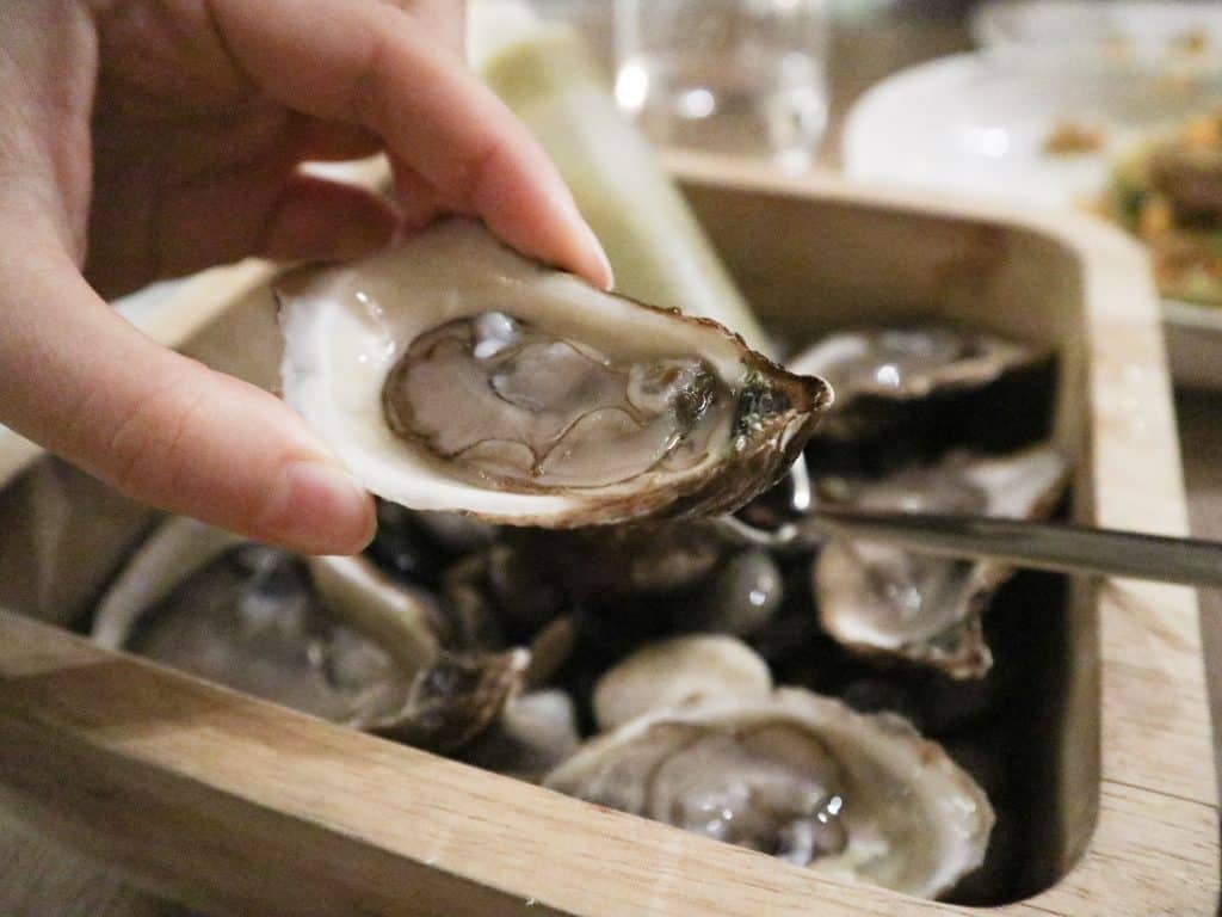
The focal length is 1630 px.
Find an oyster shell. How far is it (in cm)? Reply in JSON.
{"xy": [531, 391], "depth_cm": 24.0}
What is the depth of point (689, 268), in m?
0.344
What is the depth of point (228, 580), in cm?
30.6
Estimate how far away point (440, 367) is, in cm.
24.4
